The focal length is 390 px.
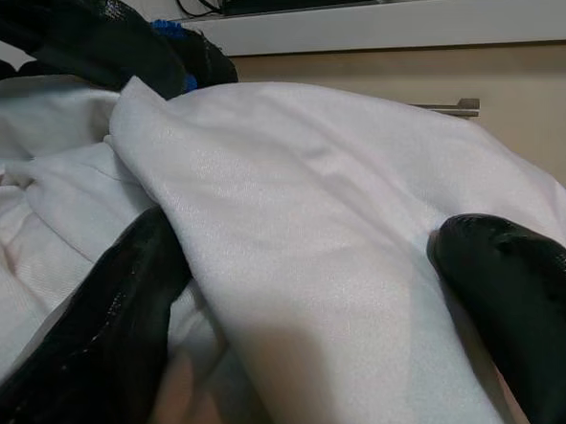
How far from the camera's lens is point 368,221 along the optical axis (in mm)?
98

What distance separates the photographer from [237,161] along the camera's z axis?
9.5 centimetres

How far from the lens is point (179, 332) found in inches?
3.13

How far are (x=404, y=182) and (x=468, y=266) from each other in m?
0.04

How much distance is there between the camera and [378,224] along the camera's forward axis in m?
0.10

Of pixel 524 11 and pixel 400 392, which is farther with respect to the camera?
pixel 524 11

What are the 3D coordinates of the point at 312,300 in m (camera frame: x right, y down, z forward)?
(0.006, 0.017, 0.074)

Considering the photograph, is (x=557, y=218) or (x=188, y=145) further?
(x=557, y=218)

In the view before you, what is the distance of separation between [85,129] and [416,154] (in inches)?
4.31

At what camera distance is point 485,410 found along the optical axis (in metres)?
0.07

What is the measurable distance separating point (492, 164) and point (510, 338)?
0.224ft

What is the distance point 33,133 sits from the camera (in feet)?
0.43

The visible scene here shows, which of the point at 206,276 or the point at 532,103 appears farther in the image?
the point at 532,103

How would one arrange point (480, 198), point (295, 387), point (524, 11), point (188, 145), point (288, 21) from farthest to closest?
point (288, 21)
point (524, 11)
point (480, 198)
point (188, 145)
point (295, 387)

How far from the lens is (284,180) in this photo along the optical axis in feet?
0.31

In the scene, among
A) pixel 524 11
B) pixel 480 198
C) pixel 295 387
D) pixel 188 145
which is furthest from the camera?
pixel 524 11

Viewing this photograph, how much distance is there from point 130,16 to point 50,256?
80 mm

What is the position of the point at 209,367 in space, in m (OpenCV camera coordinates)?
(-0.014, 0.030, 0.075)

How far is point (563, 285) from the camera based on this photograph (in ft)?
0.21

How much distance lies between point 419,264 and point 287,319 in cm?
4.1

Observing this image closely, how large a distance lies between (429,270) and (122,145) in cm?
8.1

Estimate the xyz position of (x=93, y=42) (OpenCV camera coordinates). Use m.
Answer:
(-0.061, -0.054, 0.122)

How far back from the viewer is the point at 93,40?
12.2 cm
